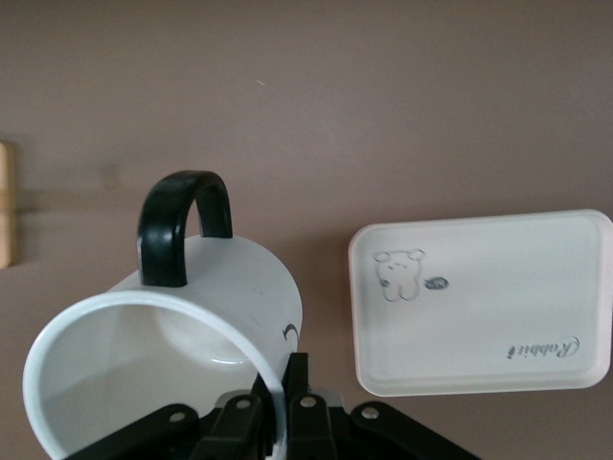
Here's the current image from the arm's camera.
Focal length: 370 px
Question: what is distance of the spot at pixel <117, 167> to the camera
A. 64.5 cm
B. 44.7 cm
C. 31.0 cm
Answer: B

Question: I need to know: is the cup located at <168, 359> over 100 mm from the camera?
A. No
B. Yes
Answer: B

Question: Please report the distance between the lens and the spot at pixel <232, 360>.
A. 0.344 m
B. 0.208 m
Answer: B

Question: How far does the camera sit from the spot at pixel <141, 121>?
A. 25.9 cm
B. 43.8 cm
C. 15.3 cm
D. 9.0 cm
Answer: B

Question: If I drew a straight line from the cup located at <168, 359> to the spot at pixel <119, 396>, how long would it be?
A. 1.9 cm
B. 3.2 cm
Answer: B

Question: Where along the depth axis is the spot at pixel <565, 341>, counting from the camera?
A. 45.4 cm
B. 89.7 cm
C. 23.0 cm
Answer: A

